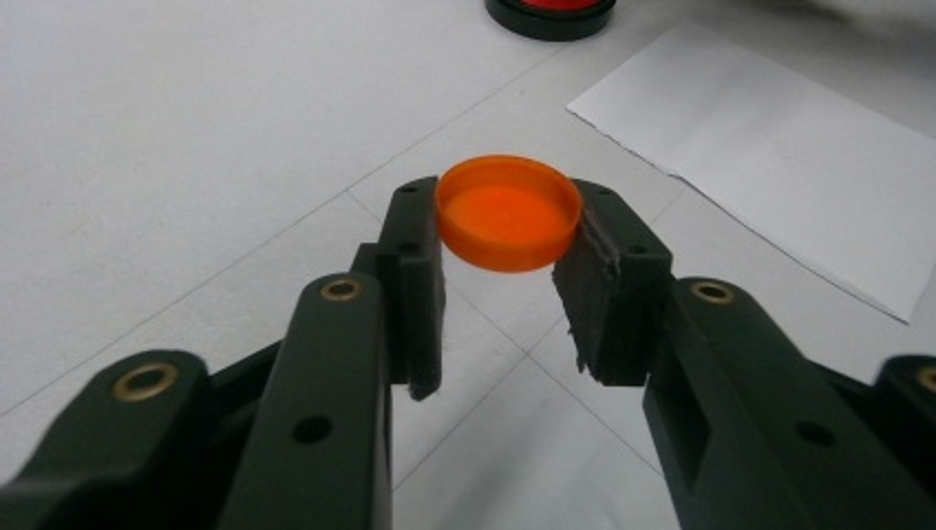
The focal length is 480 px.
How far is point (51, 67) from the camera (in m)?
0.210
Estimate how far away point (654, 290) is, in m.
0.085
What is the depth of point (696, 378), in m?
0.068
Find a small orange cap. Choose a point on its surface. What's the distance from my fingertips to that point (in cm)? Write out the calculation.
Where the fingertips would meet: pixel (489, 244), depth ≈ 10.8 cm
Small orange cap: pixel (506, 213), depth ≈ 10.5 cm
Forward = object depth − fingertip depth = 10.5 − 10.8 = -0.3 cm
Right of the fingertips ≈ 0.4 cm
Down from the fingertips ≈ -0.7 cm
Straight-line distance = √(forward² + right² + down²) = √((-0.3)² + 0.4² + (-0.7)²) = 0.9 cm
